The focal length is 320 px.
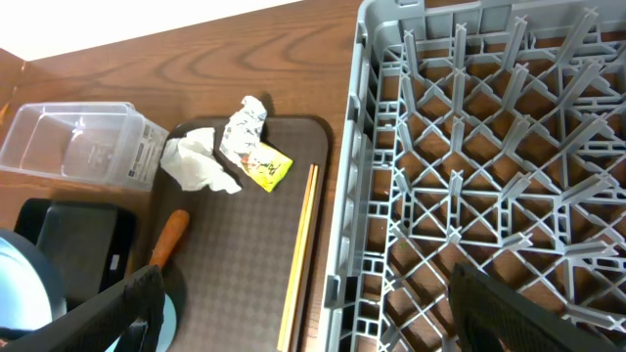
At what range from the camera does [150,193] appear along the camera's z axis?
547 mm

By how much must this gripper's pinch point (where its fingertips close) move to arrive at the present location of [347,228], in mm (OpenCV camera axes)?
(39, 21, 235)

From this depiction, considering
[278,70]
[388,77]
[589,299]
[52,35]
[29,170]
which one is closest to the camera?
[589,299]

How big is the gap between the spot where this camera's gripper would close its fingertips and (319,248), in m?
0.322

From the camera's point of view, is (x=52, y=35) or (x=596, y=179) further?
(x=52, y=35)

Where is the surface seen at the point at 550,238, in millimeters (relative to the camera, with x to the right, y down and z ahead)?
(241, 64, 315)

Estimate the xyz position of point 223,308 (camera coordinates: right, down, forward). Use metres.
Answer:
(-0.119, 0.185, 0.435)

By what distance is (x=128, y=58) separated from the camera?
0.688 metres

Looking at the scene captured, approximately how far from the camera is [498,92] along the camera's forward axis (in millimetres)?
374

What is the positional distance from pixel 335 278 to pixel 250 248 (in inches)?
6.83

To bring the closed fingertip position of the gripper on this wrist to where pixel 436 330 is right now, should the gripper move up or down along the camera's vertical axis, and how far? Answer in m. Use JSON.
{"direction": "down", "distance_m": 0.129}

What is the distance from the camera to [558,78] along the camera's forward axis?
345mm

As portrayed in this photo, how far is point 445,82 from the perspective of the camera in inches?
15.58

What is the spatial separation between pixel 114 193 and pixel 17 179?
1.094 feet

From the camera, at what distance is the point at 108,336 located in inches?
2.65

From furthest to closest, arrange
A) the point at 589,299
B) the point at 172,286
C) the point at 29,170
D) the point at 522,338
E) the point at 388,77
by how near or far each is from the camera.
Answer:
the point at 29,170 > the point at 172,286 > the point at 388,77 > the point at 589,299 > the point at 522,338

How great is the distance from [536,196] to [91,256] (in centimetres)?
67.3

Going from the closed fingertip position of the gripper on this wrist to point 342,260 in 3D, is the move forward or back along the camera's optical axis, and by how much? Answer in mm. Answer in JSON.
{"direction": "forward", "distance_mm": 222}

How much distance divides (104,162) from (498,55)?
683 mm

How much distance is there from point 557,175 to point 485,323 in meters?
0.332

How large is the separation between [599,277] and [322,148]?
32.2cm

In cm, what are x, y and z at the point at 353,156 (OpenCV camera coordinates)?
(4.8, -1.9, 34.9)

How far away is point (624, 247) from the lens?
292mm

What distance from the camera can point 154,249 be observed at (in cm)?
48.4

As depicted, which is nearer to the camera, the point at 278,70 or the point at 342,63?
the point at 342,63

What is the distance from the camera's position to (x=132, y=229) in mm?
535

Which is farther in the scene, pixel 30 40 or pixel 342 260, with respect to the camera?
pixel 30 40
